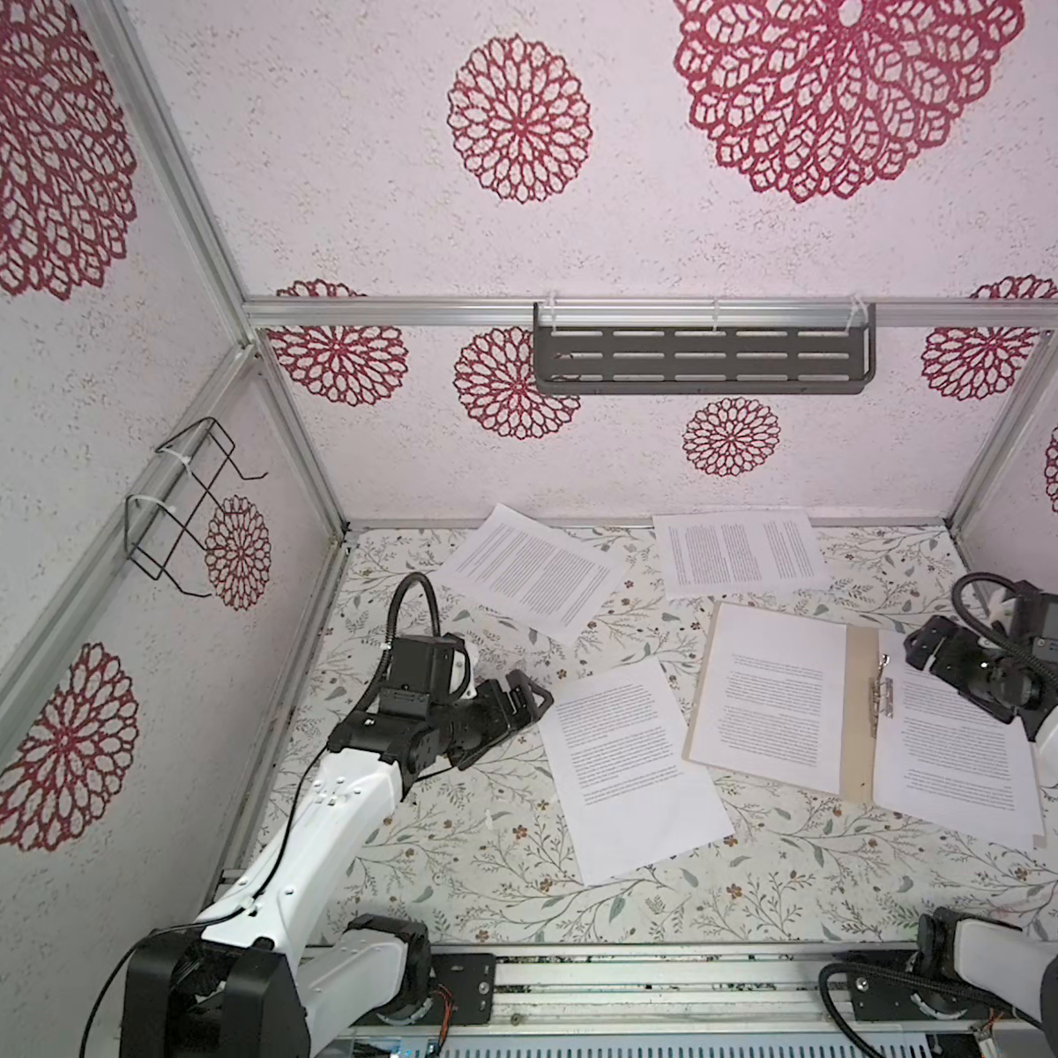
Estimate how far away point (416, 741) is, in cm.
59.5
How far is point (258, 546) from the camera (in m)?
1.025
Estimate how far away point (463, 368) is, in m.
1.032
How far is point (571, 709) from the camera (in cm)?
98.9
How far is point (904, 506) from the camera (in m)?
1.264
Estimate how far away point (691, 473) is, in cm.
121.0
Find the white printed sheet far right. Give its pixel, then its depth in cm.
(700, 553), 119.1 cm
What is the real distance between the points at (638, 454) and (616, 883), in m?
0.698
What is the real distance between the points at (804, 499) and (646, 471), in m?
0.309
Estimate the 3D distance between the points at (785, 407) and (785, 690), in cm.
47.1
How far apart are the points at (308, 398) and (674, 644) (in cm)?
71.8
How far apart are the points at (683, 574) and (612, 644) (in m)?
0.196
